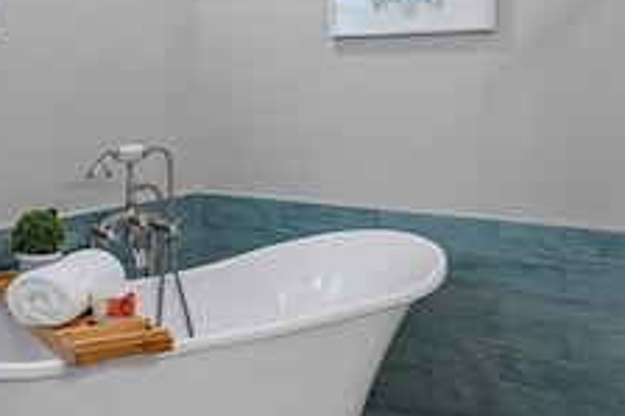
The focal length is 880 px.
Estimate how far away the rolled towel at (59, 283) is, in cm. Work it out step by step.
Edge pixels: (8, 311), (123, 266)
True size ~ 29.9 cm
Size in the image = sqrt((123 - 8)**2 + (311 - 266)**2) = 123 px
Distance from the camera = focal length * true size / size in the image = 880 * 29.9 / 123 = 213.9 cm
